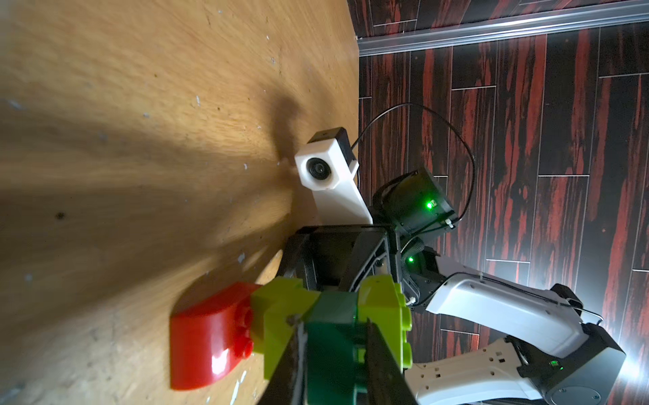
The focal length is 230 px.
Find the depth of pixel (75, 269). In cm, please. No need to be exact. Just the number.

7

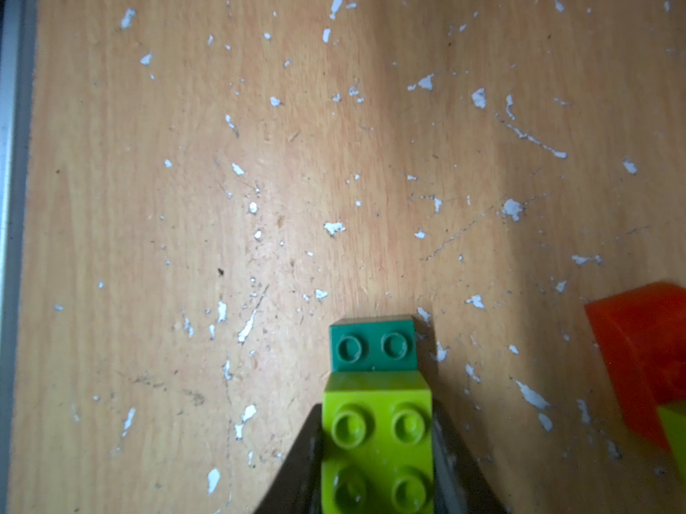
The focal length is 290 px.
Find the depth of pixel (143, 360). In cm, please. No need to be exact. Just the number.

14

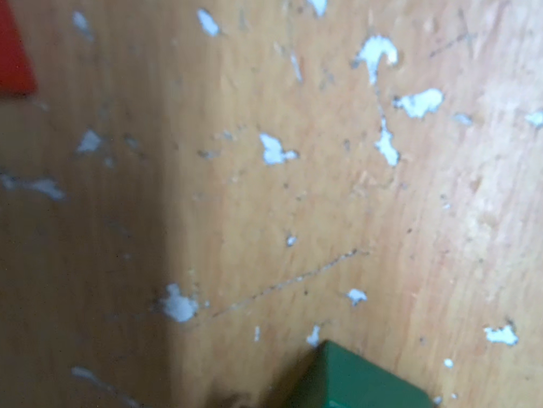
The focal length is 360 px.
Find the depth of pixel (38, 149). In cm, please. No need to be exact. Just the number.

8

